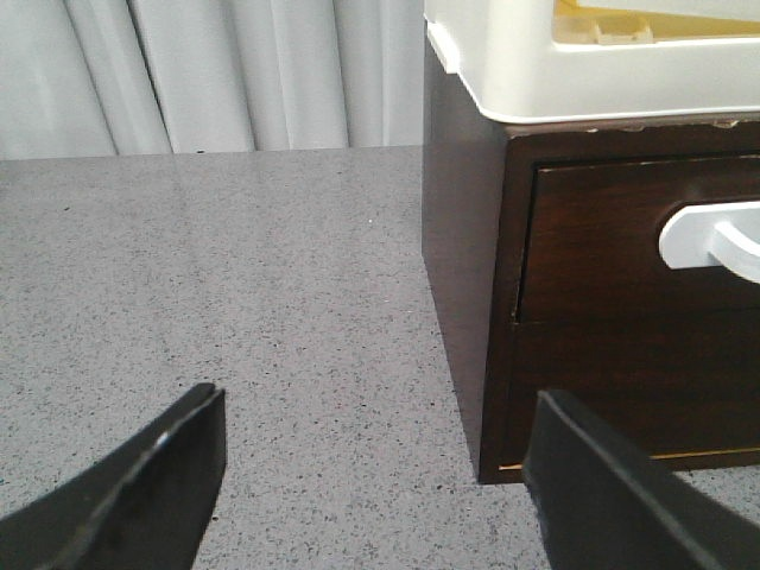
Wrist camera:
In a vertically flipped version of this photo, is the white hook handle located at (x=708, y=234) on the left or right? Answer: right
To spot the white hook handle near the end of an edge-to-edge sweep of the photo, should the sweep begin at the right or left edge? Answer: left
